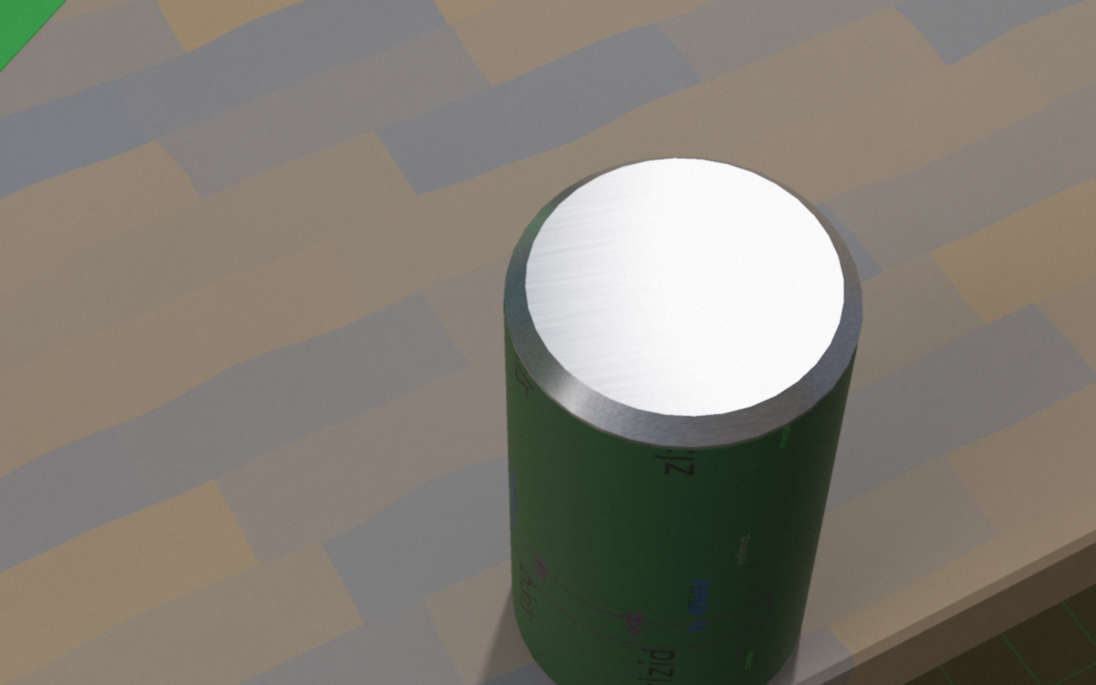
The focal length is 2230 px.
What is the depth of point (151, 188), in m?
0.58
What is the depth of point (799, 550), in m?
0.45
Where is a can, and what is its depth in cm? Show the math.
Position in the image: (672, 420)
Opposite edges: (507, 420), (842, 420)
Span in pixels = 842 - 507 = 335 px
Physical span ~ 6.4 cm
Distance from the camera = focal length * physical span / span in pixels = 2230 * 6.4 / 335 = 42.6 cm
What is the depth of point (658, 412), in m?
0.39
